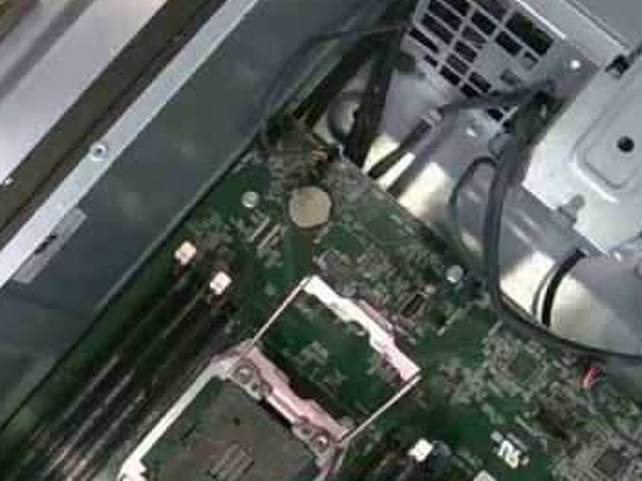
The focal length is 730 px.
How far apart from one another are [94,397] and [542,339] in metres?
0.205

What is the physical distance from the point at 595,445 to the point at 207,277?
7.60 inches

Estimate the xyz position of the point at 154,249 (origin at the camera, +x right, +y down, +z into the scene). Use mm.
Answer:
(-77, 4, 333)

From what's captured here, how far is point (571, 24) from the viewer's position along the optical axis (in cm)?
28.3

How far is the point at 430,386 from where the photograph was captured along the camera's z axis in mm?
335

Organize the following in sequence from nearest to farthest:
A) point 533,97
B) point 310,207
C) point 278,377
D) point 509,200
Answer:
point 533,97 < point 278,377 < point 310,207 < point 509,200

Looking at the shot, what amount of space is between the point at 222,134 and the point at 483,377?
6.34 inches

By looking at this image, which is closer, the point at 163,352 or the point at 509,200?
the point at 163,352

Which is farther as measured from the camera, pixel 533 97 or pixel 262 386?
pixel 262 386

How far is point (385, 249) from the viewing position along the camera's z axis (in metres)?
0.345

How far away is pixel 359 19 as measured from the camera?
357mm

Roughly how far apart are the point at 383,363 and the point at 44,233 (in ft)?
0.618

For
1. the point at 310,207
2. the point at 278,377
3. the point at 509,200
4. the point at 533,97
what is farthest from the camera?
the point at 509,200

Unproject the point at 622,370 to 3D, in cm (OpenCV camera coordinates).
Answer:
(14.3, 6.2, 35.4)

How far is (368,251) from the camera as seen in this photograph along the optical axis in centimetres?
34.4

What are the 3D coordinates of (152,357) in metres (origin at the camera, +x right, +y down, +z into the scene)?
(-0.077, 0.054, 0.326)

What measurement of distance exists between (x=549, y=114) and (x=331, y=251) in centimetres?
10.9

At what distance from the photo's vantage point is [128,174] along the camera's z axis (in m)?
0.238

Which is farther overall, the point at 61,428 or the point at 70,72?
the point at 70,72

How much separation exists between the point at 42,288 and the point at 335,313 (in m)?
0.140

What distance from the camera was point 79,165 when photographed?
0.624ft

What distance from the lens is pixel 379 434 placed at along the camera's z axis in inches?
12.94

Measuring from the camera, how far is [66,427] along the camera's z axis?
12.41 inches
